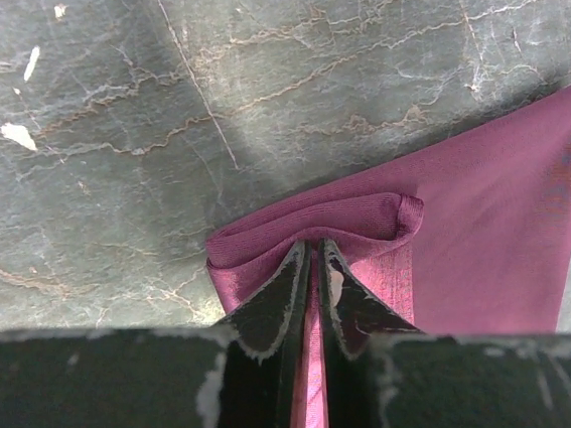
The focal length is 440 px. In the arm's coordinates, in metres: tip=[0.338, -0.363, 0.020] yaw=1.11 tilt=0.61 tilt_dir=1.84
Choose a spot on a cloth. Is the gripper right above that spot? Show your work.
Cloth: at (458, 215)
Where the gripper would land: (302, 236)
Error right in the picture ≈ 0.073 m
Error up in the picture ≈ -0.010 m (as if seen from straight overhead; perspective puts the point's pixel above the landing spot)
Picture right, in the arm's axes = (cos(yaw), sin(yaw)) = (cos(1.11), sin(1.11)) = (0.445, 0.896)
Picture up, in the arm's axes = (-sin(yaw), cos(yaw)) = (-0.896, 0.445)
Move = error right × picture right + error up × picture up = 0.073 × (0.445, 0.896) + (-0.010) × (-0.896, 0.445) = (0.041, 0.061) m
Goal = tip + move = (0.338, -0.363) + (0.041, 0.061) = (0.379, -0.302) m
Distance to move = √(0.041² + 0.061²) = 0.073 m
Lined up (within 0.02 m)? 0.073 ≥ 0.02, so no
